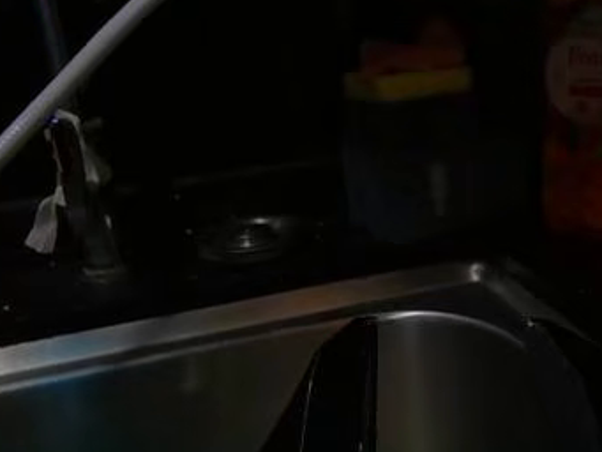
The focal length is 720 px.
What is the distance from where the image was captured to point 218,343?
0.474m

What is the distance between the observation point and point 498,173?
1.685 ft

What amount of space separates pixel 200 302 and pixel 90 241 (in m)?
0.084

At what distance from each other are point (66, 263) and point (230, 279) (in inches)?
4.89

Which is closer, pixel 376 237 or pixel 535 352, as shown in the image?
pixel 535 352

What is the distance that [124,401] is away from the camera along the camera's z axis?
468 millimetres

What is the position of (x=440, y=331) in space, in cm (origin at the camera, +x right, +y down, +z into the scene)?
(9.4, 7.1, 47.7)

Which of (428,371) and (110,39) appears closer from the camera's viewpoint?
(110,39)

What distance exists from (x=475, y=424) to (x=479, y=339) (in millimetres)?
58

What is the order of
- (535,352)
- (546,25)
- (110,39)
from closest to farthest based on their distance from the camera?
1. (535,352)
2. (110,39)
3. (546,25)

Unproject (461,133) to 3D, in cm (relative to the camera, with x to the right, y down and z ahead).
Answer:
(11.4, -6.6, 49.8)

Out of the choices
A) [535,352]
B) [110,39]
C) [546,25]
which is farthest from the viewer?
[546,25]

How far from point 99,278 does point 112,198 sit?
2.26 inches

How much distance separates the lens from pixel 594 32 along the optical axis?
1.386 ft

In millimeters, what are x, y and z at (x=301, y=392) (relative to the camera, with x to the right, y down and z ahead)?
(0, 19, 84)

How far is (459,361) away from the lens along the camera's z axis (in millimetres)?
469

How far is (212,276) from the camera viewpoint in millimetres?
502

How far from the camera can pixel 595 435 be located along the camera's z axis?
3.00 inches

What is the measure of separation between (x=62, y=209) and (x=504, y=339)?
30.7cm

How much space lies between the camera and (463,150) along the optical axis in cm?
50.2

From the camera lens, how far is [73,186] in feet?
1.524

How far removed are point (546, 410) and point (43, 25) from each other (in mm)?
434
